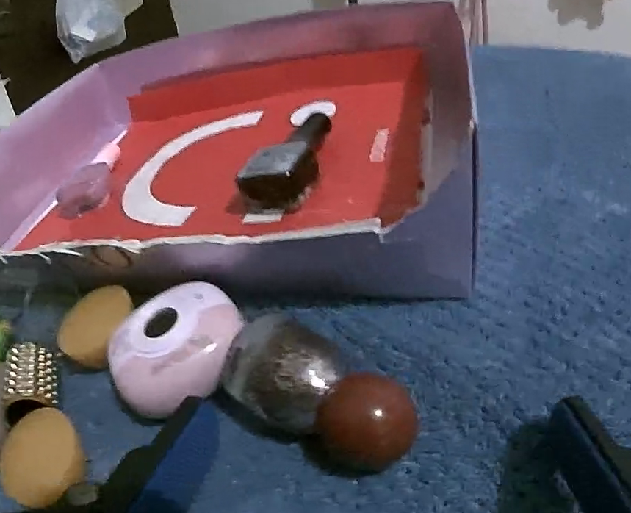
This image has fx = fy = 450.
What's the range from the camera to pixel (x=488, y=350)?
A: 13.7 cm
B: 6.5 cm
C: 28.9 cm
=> A
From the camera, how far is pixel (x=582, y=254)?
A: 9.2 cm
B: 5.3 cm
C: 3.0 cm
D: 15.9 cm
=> D
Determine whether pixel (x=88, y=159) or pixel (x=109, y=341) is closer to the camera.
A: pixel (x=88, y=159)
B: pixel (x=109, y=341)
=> B
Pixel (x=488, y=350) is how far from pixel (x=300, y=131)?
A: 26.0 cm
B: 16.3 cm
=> B
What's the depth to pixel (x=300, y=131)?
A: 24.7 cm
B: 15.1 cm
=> A
